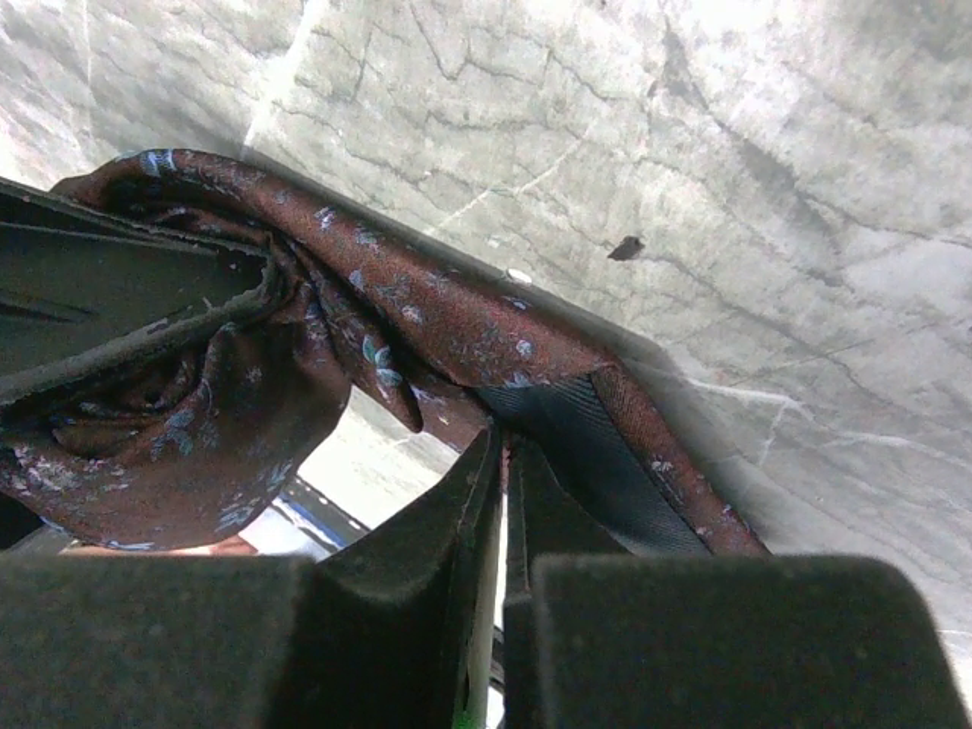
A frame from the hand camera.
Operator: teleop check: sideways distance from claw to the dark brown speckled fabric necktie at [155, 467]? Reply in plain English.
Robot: The side offset from the fingertips to the dark brown speckled fabric necktie at [155, 467] works out to 62 millimetres to the left.
